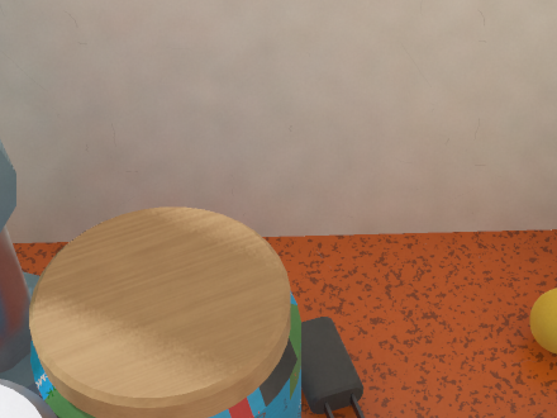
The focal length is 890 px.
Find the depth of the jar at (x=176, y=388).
It's about 257 millimetres away.
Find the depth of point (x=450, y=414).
It's about 398 millimetres away.
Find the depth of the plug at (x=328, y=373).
It's about 395 millimetres away.
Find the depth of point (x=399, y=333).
It's about 431 millimetres away.
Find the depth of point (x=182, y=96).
It's about 411 millimetres away.
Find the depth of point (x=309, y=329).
It's about 413 millimetres away.
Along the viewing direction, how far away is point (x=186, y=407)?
Its depth is about 257 millimetres.
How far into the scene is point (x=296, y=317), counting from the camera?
About 297 millimetres.
